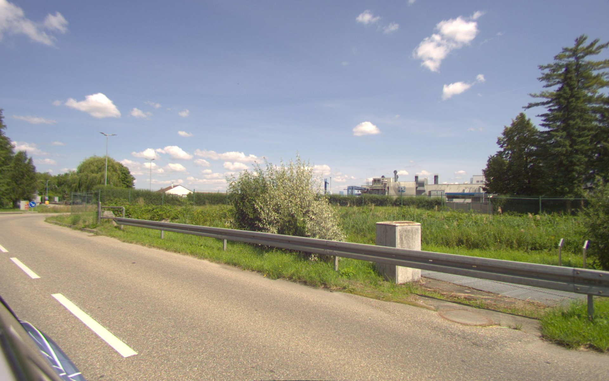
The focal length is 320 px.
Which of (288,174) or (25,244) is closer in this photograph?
(288,174)

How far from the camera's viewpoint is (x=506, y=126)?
39.8 metres

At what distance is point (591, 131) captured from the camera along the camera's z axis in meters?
28.7

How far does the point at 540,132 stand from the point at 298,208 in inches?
1549

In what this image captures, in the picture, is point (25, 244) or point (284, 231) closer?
point (284, 231)

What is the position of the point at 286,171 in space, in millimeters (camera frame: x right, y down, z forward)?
(-397, -518, 9301)

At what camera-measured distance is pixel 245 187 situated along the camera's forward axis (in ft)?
35.3

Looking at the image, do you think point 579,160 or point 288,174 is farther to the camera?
point 579,160

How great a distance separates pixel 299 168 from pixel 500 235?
520 inches

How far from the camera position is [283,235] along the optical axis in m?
7.58

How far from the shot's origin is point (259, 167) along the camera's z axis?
10049 millimetres

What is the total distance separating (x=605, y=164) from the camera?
2717 cm

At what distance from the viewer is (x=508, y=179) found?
38.2 meters

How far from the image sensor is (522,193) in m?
36.9

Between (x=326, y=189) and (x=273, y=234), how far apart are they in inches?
91.7

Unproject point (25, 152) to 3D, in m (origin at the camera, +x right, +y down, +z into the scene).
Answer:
(-47.82, -6.27, 55.10)

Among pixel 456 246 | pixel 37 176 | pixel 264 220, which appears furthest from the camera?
pixel 37 176

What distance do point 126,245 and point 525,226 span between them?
19.2 m

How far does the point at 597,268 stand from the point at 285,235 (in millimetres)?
7503

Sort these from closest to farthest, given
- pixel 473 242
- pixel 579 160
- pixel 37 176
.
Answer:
pixel 473 242
pixel 579 160
pixel 37 176

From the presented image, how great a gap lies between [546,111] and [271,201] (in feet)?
108

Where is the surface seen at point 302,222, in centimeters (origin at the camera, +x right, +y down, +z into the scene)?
(7, 83, 825)

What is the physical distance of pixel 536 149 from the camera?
36.1 meters
